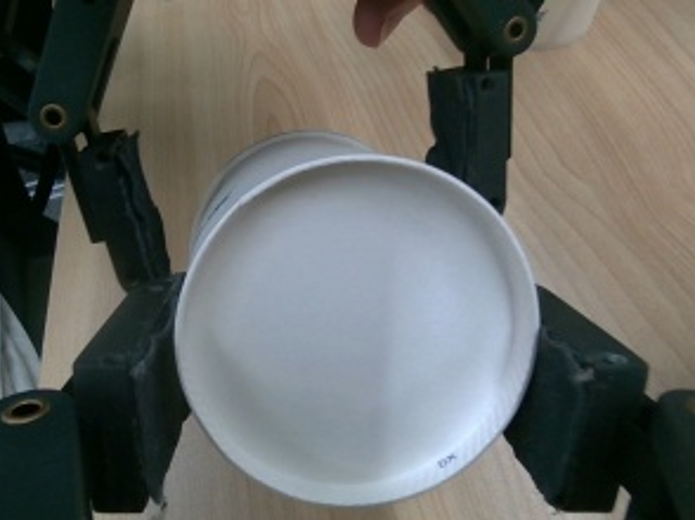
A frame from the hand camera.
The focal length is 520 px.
The real width of the cup near (358, 325) is roughly five centimetres.
From where the picture was taken, the cup near (358, 325) is about eight centimetres away.
